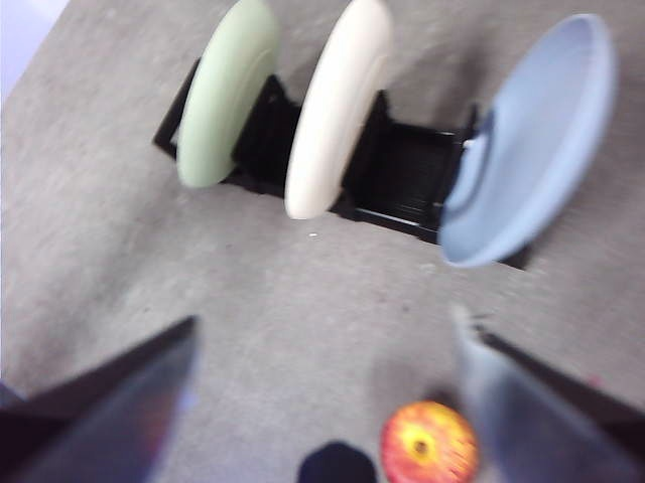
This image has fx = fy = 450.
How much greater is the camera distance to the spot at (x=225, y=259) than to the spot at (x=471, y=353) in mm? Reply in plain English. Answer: The spot at (x=225, y=259) is 407 mm farther back.
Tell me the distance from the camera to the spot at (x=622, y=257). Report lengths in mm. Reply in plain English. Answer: It's 383 mm away.
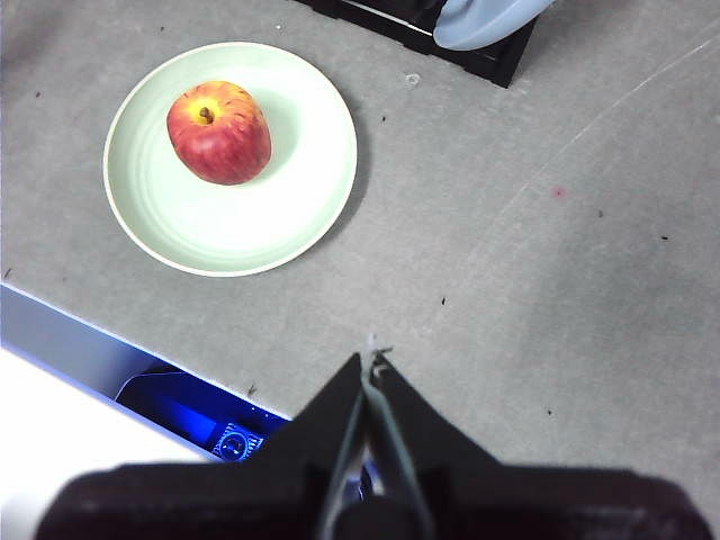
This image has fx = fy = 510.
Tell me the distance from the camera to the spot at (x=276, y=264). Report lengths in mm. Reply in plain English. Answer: It's 381 mm away.
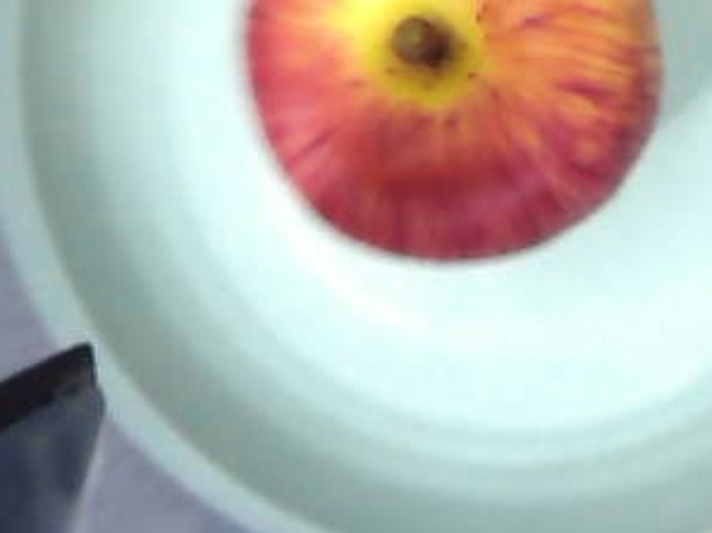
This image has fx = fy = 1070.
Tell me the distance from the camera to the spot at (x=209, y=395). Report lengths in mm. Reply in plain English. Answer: It's 249 mm away.
